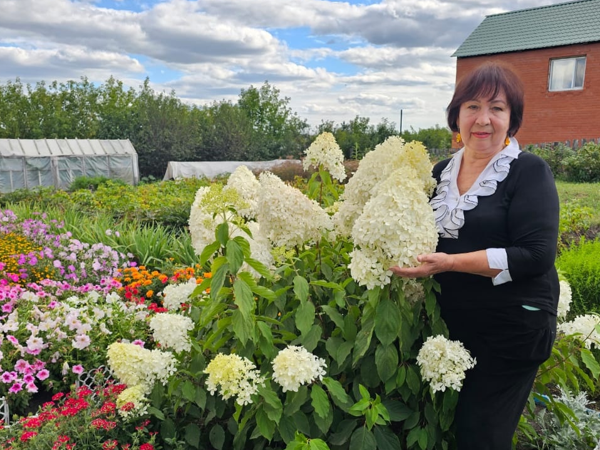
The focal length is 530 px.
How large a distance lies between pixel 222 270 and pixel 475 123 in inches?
45.8

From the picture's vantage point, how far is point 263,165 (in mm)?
22014

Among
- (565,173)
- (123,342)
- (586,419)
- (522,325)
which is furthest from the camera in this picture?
(565,173)

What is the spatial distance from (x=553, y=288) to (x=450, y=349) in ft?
1.62

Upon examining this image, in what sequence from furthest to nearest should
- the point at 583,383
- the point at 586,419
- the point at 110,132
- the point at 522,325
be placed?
the point at 110,132
the point at 583,383
the point at 586,419
the point at 522,325

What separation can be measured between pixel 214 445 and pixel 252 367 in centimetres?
57

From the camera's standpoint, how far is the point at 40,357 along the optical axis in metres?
3.40

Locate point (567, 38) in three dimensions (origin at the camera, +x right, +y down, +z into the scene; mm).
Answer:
(9674, -6741, 19624)

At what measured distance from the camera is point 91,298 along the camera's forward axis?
4086mm

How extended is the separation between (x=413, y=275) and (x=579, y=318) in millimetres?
1399

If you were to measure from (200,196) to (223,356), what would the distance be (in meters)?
0.72

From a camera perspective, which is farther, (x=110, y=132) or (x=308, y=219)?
(x=110, y=132)

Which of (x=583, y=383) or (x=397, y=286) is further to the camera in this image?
(x=583, y=383)

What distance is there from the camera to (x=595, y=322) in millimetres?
2728

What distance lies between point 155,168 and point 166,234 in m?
22.0

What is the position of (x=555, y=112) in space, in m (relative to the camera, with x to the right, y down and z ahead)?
(9.40, -4.13, 19.77)

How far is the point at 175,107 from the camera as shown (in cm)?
2953

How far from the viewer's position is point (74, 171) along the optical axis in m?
22.0

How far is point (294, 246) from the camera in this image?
247 cm

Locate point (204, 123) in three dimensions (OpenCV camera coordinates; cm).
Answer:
(-532, -563, 2998)

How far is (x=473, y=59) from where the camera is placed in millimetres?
21339

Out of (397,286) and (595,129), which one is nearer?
(397,286)

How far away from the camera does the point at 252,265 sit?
6.66ft
